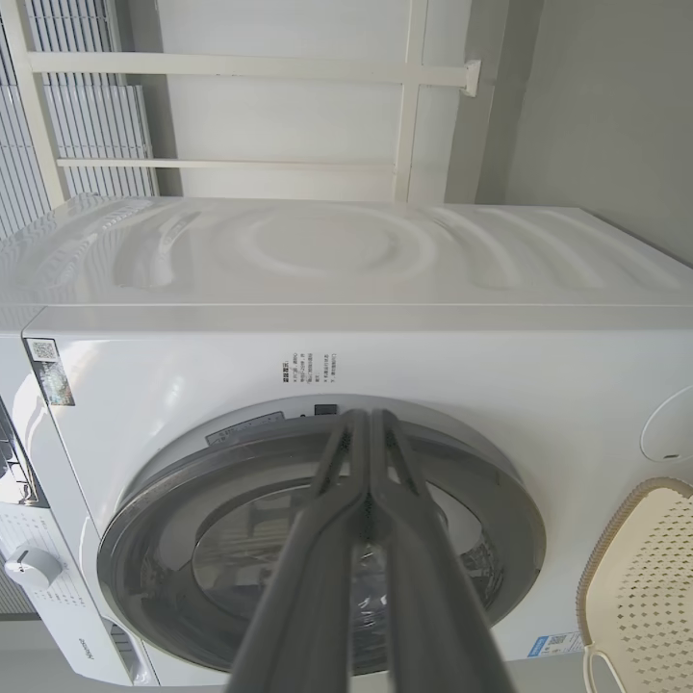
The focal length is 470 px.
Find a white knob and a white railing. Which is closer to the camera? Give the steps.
White knob: at (33, 569), depth ≈ 52.5 cm
White railing: at (409, 73), depth ≈ 110.9 cm
Compare the depths: 52.5 < 110.9
Closer: white knob
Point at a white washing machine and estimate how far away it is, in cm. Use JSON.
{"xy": [136, 359], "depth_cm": 39.8}
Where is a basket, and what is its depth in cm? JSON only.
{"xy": [691, 624], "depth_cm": 58.0}
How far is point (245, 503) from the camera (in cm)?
47.3
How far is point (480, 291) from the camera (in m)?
0.49
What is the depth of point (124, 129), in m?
1.19
